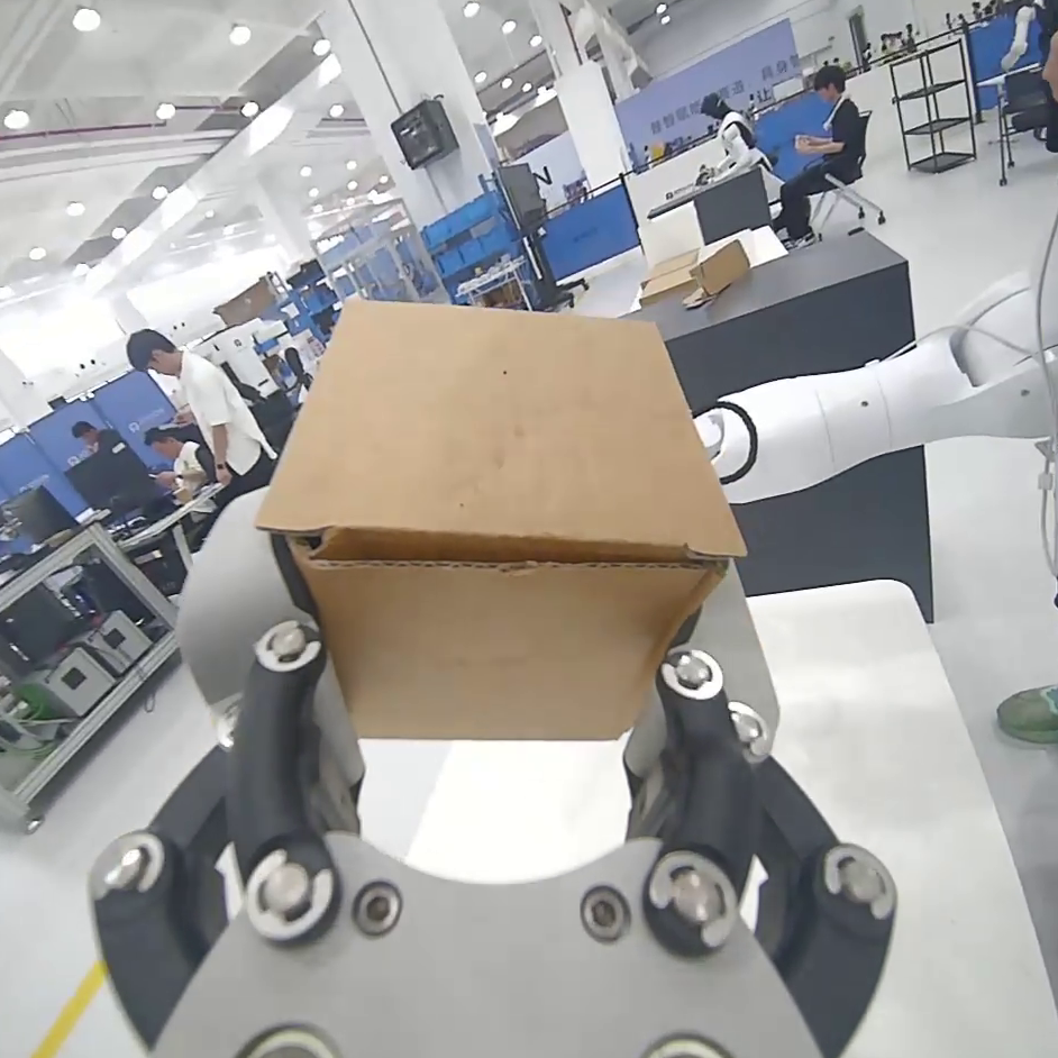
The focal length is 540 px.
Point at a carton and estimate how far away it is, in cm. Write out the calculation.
Pixel: (495, 498)
Endpoints: (259, 514), (741, 537)
Apparent size = √((741 - 259)² + (537 - 514)²) = 483 px
Actual size ≈ 8.5 cm
Depth = focal length · actual size / apparent size = 540 · 8.5 / 483 = 9.5 cm
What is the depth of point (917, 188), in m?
4.567
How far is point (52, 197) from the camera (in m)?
6.845
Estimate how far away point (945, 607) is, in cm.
133.6
